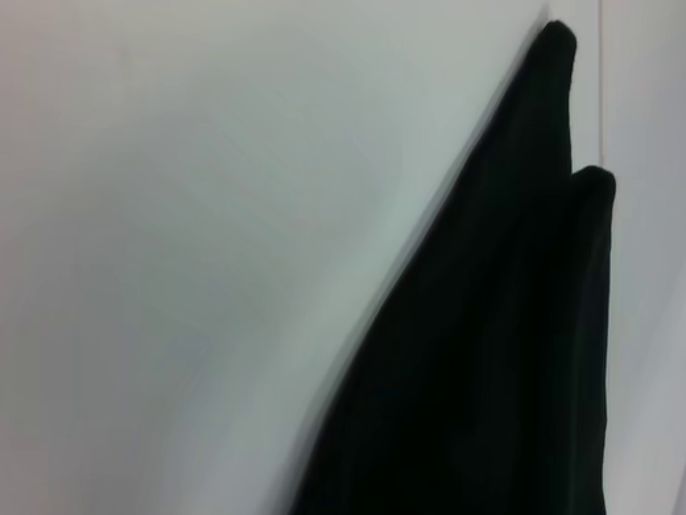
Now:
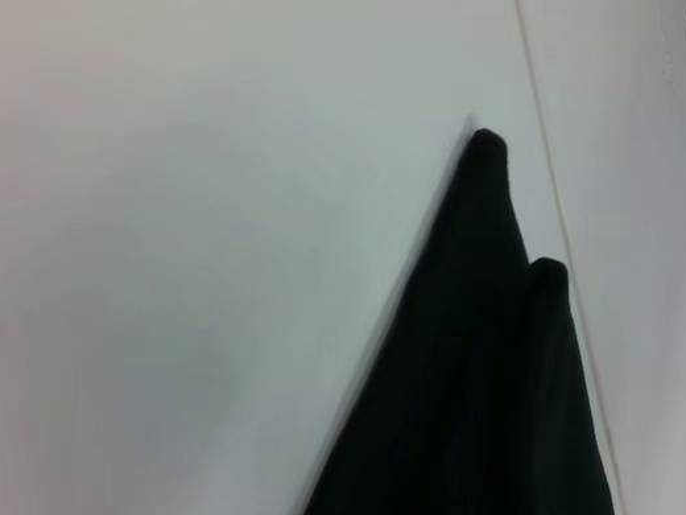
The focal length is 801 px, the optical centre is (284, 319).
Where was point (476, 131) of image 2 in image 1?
[549, 22]
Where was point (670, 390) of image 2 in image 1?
[656, 347]
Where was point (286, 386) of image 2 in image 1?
[352, 231]
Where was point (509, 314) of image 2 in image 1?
[552, 217]
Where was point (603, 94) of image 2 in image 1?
[652, 29]
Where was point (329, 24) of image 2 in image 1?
out of view
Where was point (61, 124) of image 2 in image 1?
out of view
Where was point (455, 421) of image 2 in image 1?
[492, 309]
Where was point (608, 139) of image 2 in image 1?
[649, 77]
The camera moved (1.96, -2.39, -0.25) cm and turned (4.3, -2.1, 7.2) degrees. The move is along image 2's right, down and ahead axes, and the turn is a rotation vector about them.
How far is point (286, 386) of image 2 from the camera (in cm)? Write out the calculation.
Match in image 1: (352, 231)
Lens distortion: small
With the camera's turn undone = (352, 231) rotated by (-4.3, 2.1, -7.2) degrees = (373, 281)
Disparity in y = 281 − 386 = -105 px
Pixels from centre = 281 − 319 = -38 px
Depth = (focal length × move down − pixels from centre × move ahead) / disparity = (801 × (-2.39) − (-38) × (-0.25)) / (-105) = (-1914.39 − 9.5) / (-105) = -1923.89 / (-105) = 18.3 cm
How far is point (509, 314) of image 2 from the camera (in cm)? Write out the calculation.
Match in image 1: (552, 217)
Lens distortion: small
With the camera's turn undone = (552, 217) rotated by (-4.3, 2.1, -7.2) degrees = (571, 242)
Disparity in y = 242 − 314 = -72 px
Pixels from centre = 242 − 319 = -77 px
Depth = (focal length × move down − pixels from centre × move ahead) / disparity = (801 × (-2.39) − (-77) × (-0.25)) / (-72) = (-1914.39 − 19.25) / (-72) = -1933.64 / (-72) = 26.9 cm
